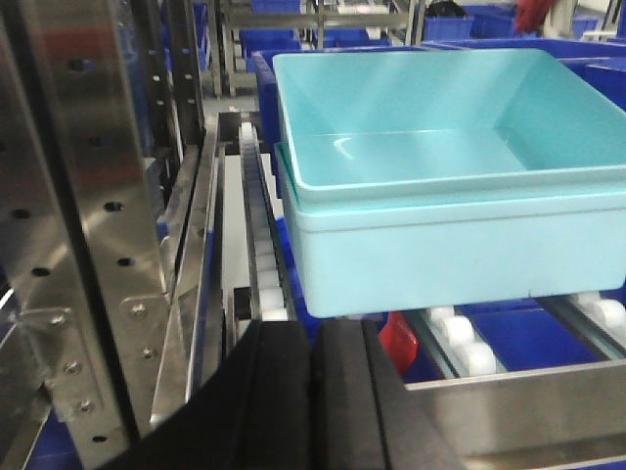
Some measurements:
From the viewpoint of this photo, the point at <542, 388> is 309 mm away.
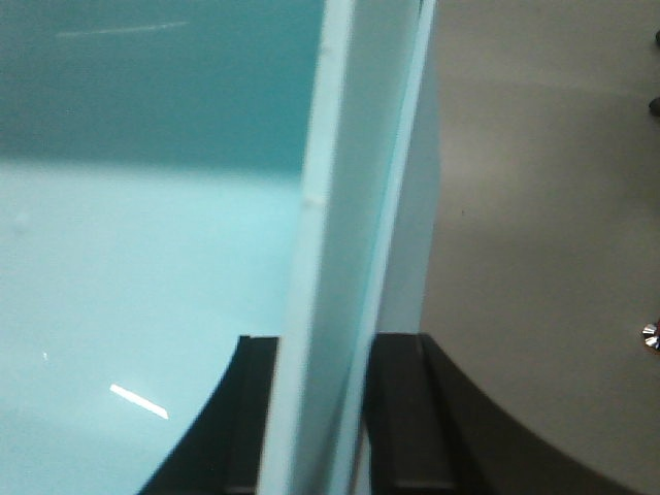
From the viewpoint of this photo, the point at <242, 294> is 223 mm away.
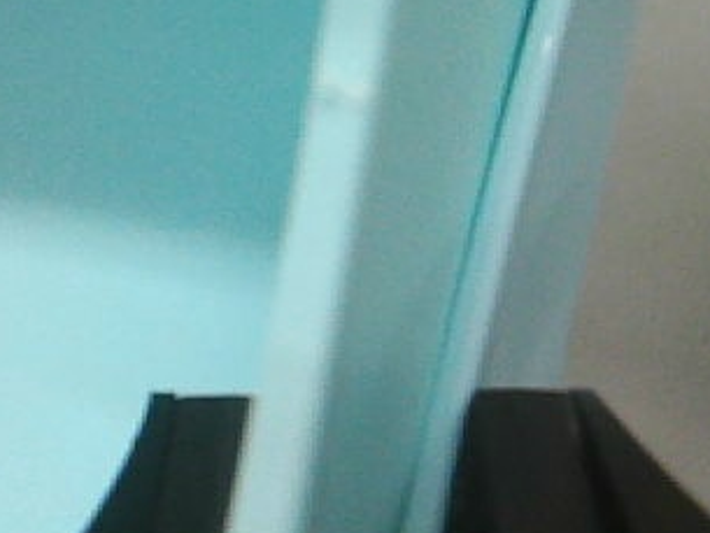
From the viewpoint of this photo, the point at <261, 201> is 217 mm away.
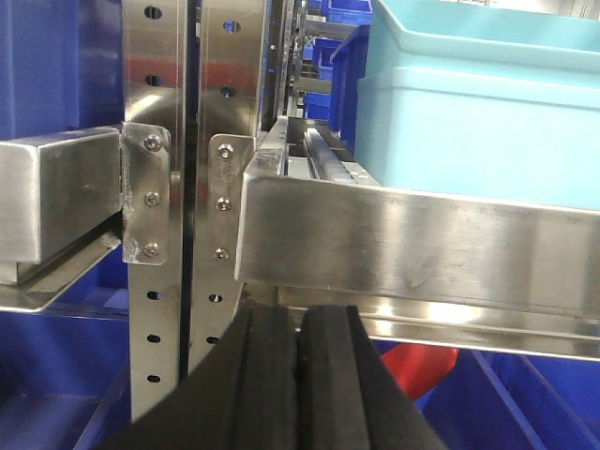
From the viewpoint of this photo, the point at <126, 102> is 371 mm away.
